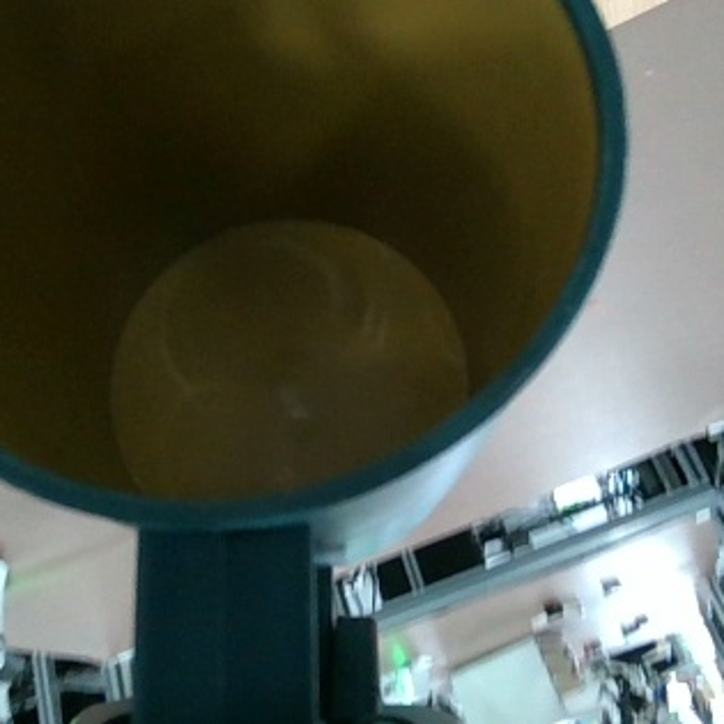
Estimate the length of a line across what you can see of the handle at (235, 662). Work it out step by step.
True span ≈ 1.9 cm
Opposite edges: (136, 666), (318, 660)
Span in pixels = √((318 − 136)² + (666 − 660)²) = 182 px
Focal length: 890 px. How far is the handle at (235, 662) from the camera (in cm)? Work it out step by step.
Depth = focal length × true span ÷ span in pixels = 890 × 1.9 ÷ 182 = 9.3 cm
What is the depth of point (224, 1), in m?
0.119
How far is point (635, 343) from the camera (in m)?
1.074
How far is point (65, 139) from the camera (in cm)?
12.6
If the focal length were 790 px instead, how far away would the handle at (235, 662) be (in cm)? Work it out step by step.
Depth = focal length × true span ÷ span in pixels = 790 × 1.9 ÷ 182 = 8.2 cm
